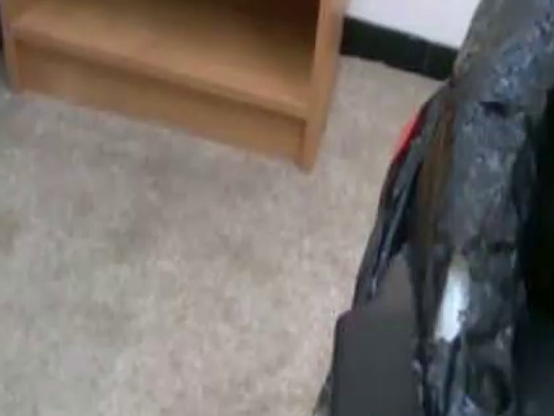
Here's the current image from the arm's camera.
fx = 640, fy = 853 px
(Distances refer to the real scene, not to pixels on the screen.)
**Any idea how far pixel (1,154) is from pixel (227,231)?**
Between pixel (1,154) and pixel (227,231), the distance is 26.6 cm.

**What is the depth separation between pixel (131,344) and pixel (257,200), the farther of the two?**
The extra depth of pixel (257,200) over pixel (131,344) is 17.9 cm.

**distance from camera to pixel (76,17)?**
The image puts pixel (76,17) at a depth of 89.5 cm.

